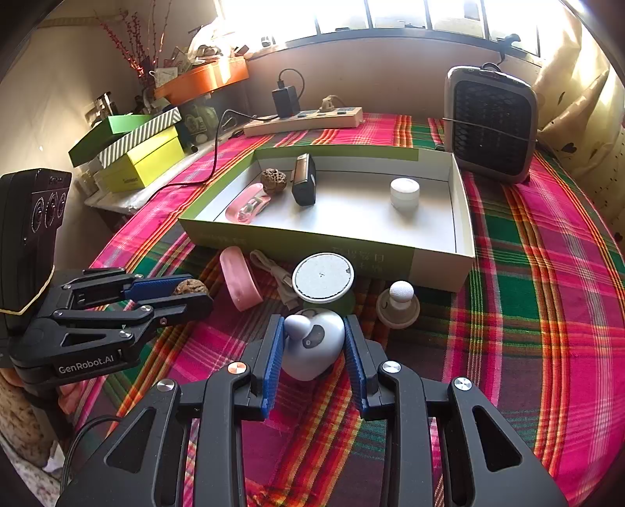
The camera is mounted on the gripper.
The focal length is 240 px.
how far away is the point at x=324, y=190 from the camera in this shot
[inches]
10 in
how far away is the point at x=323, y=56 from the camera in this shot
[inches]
17 in
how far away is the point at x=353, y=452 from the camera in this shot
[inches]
4 in
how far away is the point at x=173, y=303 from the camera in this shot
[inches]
5 in
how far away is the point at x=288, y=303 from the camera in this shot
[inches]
6 in
